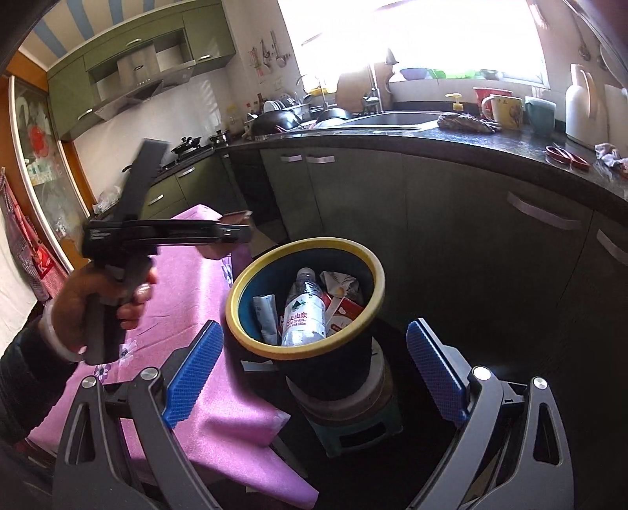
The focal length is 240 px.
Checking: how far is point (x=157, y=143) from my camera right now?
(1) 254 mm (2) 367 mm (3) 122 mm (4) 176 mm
(4) 176 mm
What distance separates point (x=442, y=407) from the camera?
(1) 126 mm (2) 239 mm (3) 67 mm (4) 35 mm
(3) 67 mm
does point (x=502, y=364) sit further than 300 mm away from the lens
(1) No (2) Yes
(2) Yes
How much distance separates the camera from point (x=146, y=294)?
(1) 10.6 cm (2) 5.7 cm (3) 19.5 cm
(3) 19.5 cm
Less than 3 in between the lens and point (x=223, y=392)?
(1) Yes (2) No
(2) No
